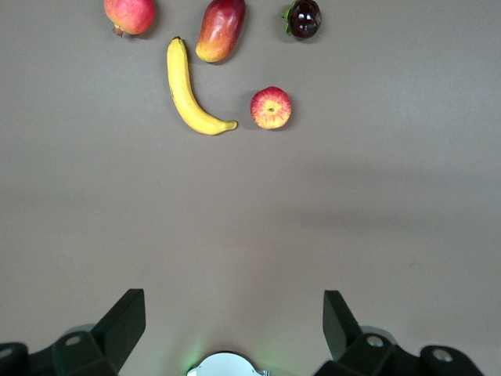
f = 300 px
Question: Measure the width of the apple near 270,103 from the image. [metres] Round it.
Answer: Around 0.07 metres, I'd say.

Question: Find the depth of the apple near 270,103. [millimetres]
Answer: About 528 millimetres.

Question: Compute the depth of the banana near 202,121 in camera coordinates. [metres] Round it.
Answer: Depth: 0.57 metres.

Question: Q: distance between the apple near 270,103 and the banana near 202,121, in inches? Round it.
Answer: Around 5 inches, point to point.

